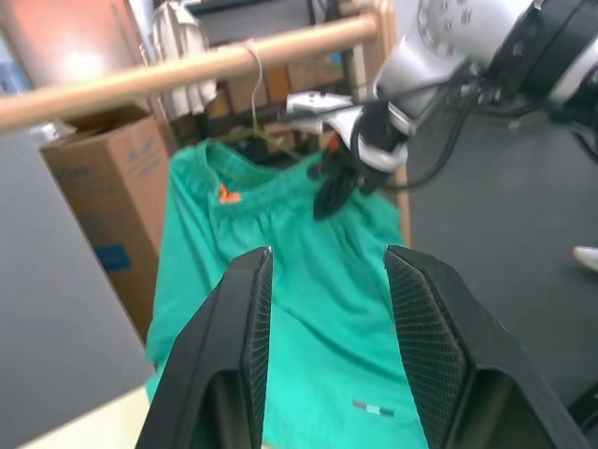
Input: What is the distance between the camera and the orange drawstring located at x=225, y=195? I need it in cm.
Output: 38 cm
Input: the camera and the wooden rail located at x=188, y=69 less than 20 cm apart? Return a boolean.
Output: false
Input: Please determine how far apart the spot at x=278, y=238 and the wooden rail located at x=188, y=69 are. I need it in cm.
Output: 18 cm
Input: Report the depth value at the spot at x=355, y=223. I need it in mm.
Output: 385 mm
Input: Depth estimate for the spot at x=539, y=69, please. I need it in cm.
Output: 24 cm
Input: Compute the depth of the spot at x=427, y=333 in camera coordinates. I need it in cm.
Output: 7 cm
